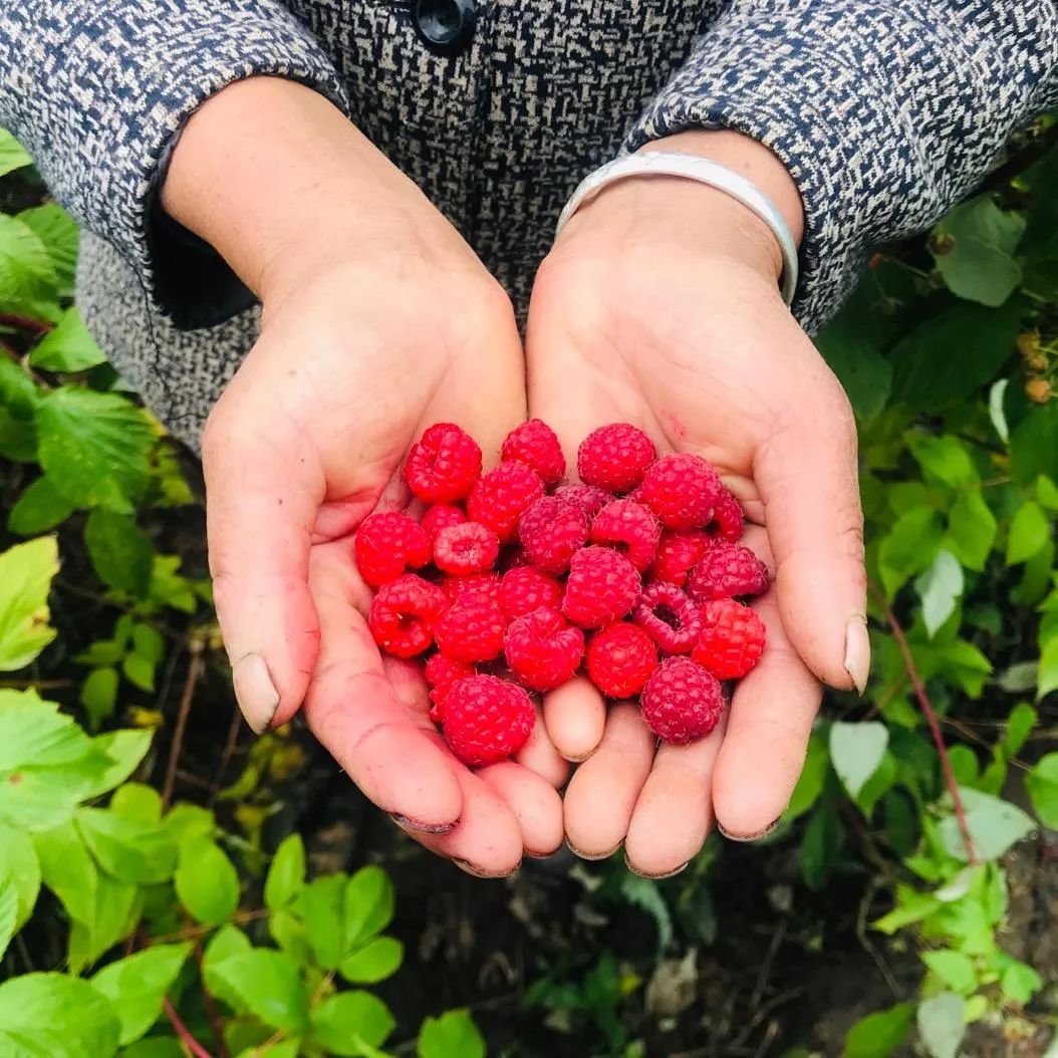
Test: the red raspberry at pixel [487, 720] width greater than 5 centimeters? Format: JSON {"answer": false}
Could you tell me the width of the raspberry at pixel [682, 702]? Use cm. Format: JSON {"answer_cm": 2.0}
